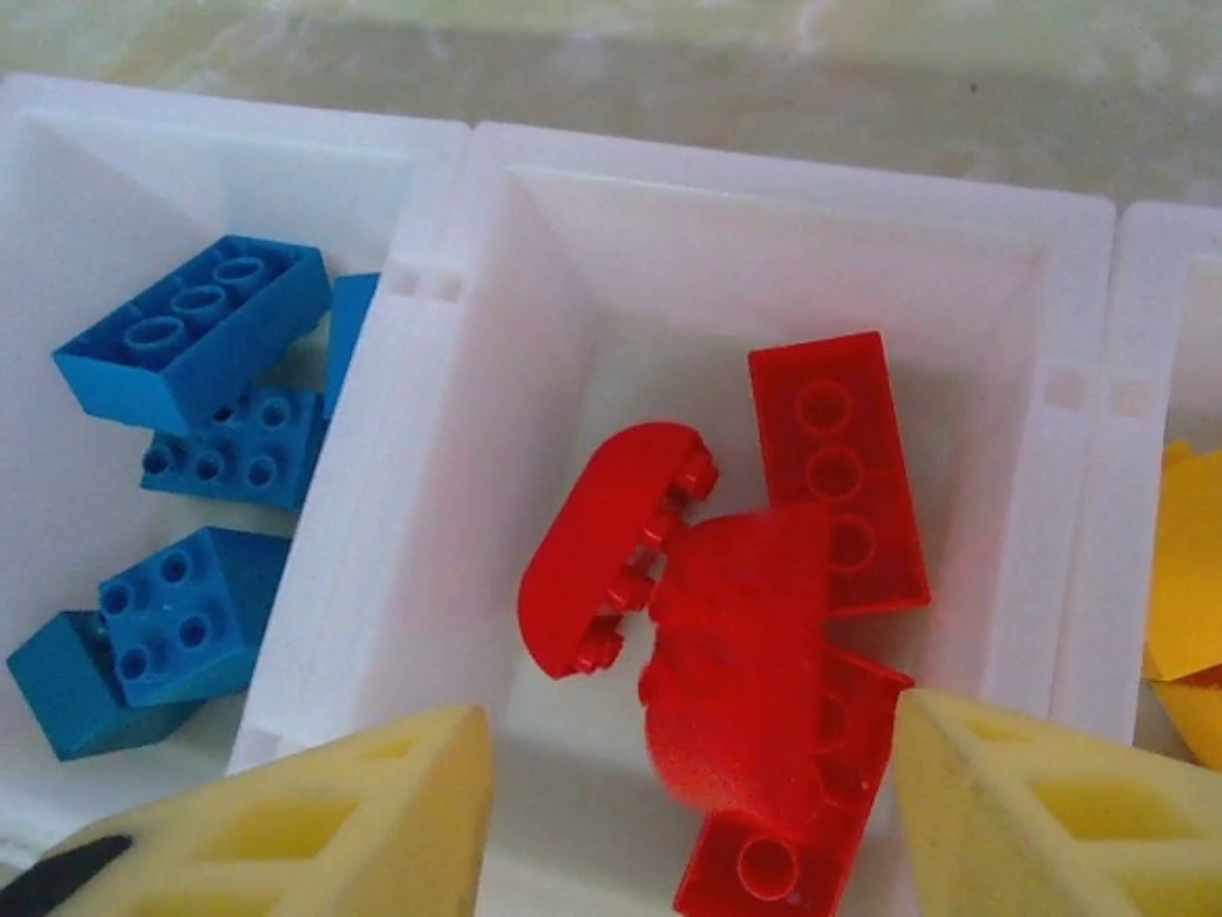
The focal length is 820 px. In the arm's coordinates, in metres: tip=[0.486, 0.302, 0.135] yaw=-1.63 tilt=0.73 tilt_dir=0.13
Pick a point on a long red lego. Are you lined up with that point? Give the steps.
Long red lego: at (829, 434)
Spot straight below the gripper: (754, 697)
Error right in the picture ≈ 0.019 m
Error up in the picture ≈ 0.057 m
Picture right, in the arm's axes = (cos(yaw), sin(yaw)) = (cos(-1.63), sin(-1.63)) = (-0.059, -0.998)
Picture up, in the arm's axes = (-sin(yaw), cos(yaw)) = (0.998, -0.059)
Move = error right × picture right + error up × picture up = 0.019 × (-0.059, -0.998) + 0.057 × (0.998, -0.059) = (0.056, -0.022) m
Goal = tip + move = (0.486, 0.302) + (0.056, -0.022) = (0.542, 0.280) m
Length of the move = √(0.056² + (-0.022)²) = 0.060 m
Lined up (within 0.02 m)? 0.060 ≥ 0.02, so no
